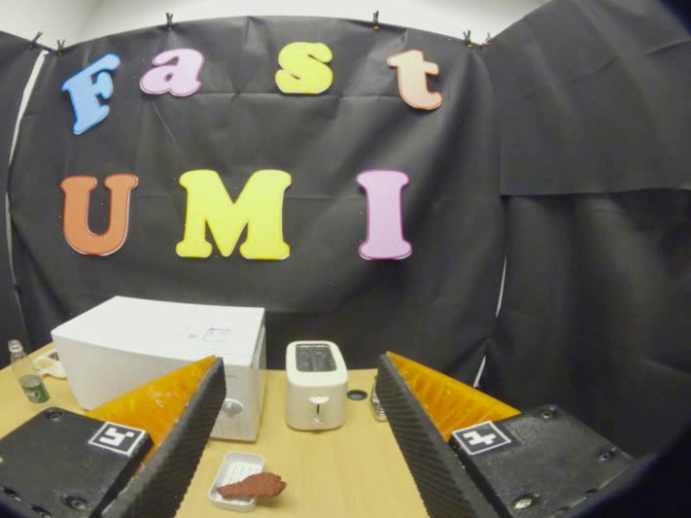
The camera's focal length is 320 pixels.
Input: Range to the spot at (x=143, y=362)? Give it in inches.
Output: 17.0
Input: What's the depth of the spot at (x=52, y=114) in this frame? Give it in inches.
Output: 22.2
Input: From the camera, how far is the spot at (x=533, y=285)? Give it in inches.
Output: 34.0
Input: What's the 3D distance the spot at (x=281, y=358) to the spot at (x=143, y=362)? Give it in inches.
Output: 23.2
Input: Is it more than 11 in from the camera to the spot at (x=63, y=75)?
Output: Yep.
